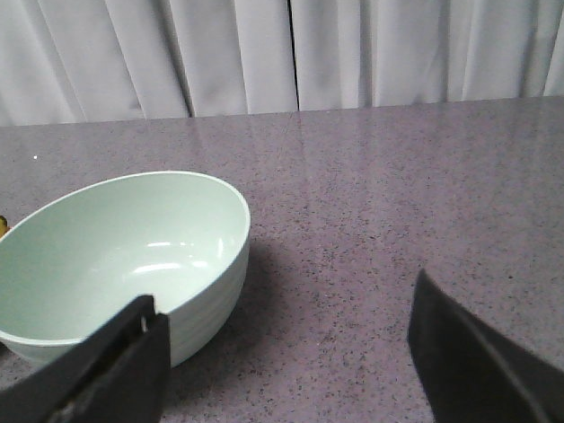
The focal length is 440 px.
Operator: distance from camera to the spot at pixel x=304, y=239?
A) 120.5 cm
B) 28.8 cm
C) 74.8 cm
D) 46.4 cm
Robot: D
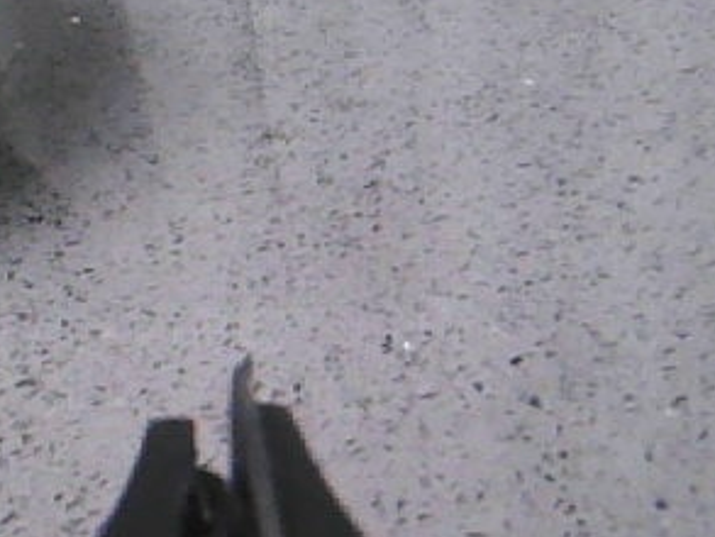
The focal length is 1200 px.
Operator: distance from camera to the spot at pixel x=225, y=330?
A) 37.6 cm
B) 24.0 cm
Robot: B
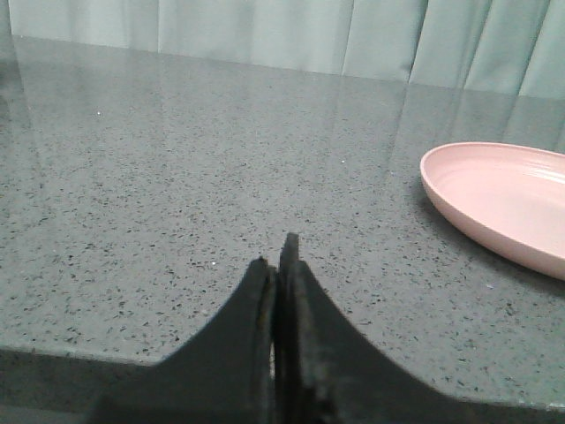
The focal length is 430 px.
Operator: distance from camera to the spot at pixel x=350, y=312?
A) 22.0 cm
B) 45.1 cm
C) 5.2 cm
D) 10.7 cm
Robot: A
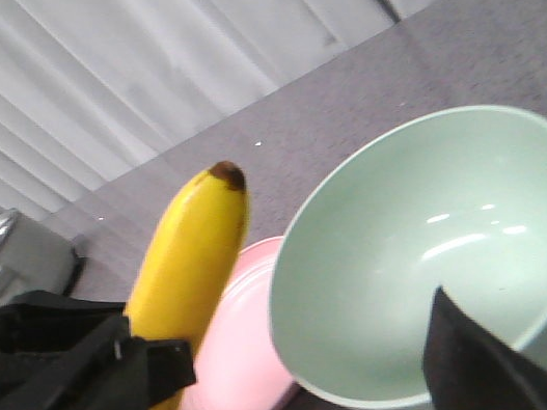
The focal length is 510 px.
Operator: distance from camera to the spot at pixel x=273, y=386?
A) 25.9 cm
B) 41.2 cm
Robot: B
